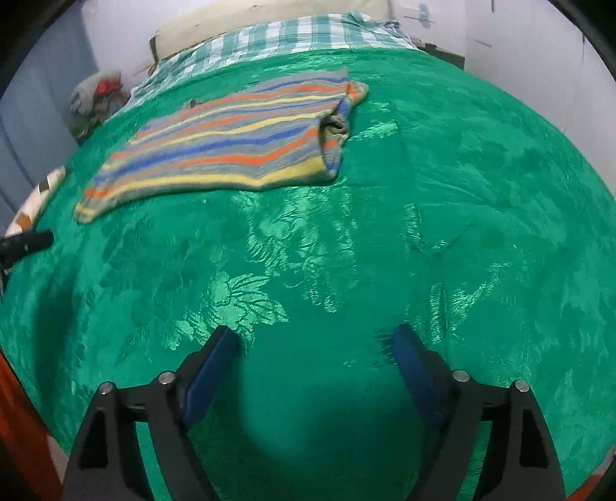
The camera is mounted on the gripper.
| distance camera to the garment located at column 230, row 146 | 20.8 cm |
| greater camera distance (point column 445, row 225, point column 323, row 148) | point column 323, row 148 |
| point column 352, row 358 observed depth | 10.1 cm |
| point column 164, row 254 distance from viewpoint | 14.6 cm |
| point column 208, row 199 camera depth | 16.9 cm |
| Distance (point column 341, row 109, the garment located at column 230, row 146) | 12.1 cm |
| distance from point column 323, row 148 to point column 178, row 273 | 14.9 cm |
